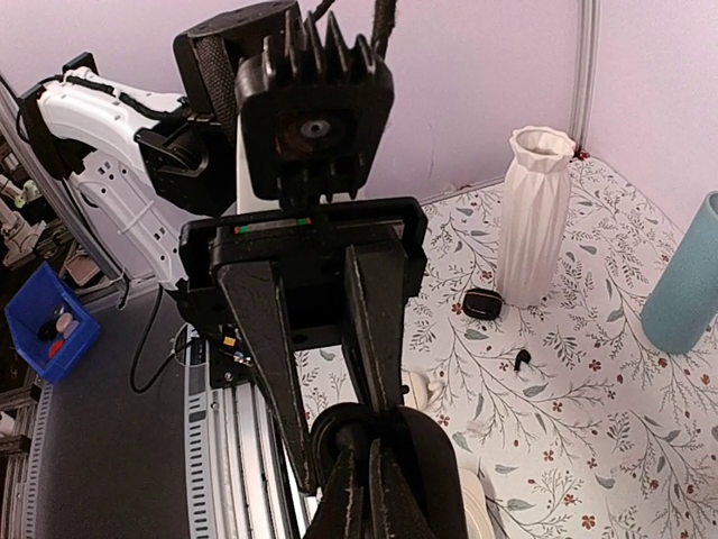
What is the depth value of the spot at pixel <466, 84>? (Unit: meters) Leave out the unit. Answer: 0.613
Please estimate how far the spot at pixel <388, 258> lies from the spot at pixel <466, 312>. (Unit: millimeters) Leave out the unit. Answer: 404
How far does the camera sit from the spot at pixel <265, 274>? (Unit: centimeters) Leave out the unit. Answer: 12.5
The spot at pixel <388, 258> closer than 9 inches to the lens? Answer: Yes.
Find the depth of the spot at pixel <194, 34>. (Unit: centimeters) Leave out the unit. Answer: 14.7
